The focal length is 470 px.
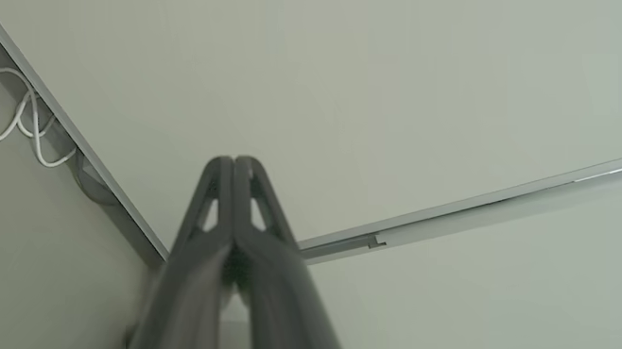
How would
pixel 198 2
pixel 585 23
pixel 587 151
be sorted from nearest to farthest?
pixel 198 2 → pixel 585 23 → pixel 587 151

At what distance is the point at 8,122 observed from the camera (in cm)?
69.4

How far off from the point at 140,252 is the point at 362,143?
54.0cm

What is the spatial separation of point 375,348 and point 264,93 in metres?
0.738

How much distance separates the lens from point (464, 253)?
98.2cm

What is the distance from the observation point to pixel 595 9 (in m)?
0.691

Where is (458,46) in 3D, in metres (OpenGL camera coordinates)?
(0.219, 0.192, -0.712)

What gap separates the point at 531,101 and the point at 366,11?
31.6 centimetres

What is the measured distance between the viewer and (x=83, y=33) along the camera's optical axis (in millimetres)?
645

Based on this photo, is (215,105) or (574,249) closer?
(215,105)

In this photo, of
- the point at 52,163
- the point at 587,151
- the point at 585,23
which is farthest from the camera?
the point at 587,151

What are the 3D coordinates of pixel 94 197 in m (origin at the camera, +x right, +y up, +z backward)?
(-0.424, -0.047, -0.865)

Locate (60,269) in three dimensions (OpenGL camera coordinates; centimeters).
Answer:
(-41.5, -16.0, -73.1)

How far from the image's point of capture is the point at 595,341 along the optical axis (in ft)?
3.845

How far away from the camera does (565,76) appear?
29.79 inches

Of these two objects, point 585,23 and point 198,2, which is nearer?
point 198,2

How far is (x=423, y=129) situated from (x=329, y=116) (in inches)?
6.34

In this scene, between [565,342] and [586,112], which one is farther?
[565,342]

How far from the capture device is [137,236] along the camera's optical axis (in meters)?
0.987

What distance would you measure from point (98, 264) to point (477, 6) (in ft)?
2.523

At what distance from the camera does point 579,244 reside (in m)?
0.975

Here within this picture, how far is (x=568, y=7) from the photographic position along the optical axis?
686mm

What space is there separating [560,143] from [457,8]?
32.5 cm
